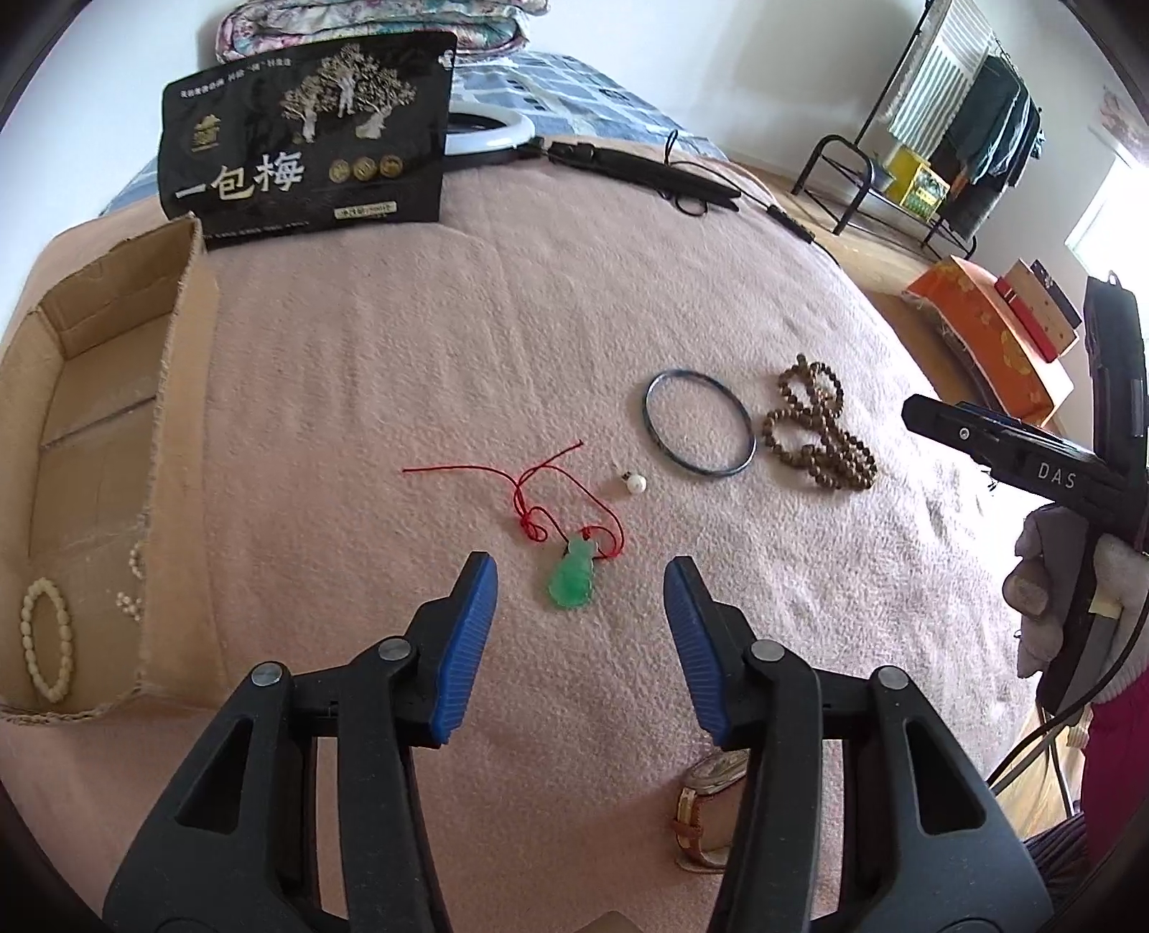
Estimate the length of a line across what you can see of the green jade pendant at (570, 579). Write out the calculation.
Actual size ≈ 3.2 cm
Endpoints: (568, 609), (575, 534)
Size in pixels = √((575 - 568)² + (609 - 534)²) = 75 px
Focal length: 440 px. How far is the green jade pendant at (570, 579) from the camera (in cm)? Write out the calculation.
Distance from the camera = focal length × actual size / size in pixels = 440 × 3.2 / 75 = 18.8 cm
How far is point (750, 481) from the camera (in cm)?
22.6
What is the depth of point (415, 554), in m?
0.168
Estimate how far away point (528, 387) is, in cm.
22.5
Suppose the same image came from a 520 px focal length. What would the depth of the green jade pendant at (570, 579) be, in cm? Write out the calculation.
Distance from the camera = focal length × actual size / size in pixels = 520 × 3.2 / 75 = 22.2 cm
